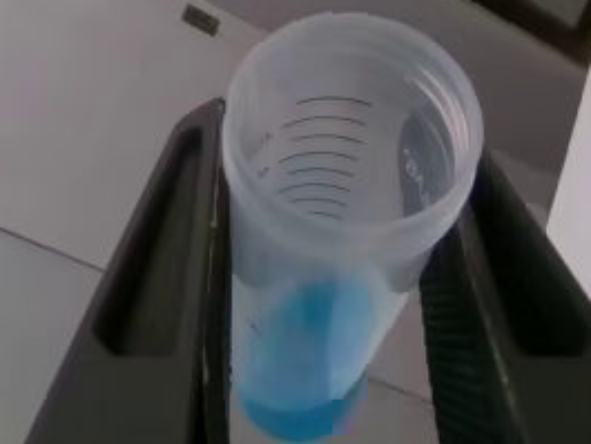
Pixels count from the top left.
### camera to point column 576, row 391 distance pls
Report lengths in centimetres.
7.7 cm

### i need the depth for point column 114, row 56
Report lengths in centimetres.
83.0 cm

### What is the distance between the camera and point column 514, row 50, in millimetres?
1116 mm

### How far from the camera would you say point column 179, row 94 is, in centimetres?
86.1 cm

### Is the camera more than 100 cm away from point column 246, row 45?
no

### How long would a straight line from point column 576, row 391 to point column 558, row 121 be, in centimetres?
119.4 cm

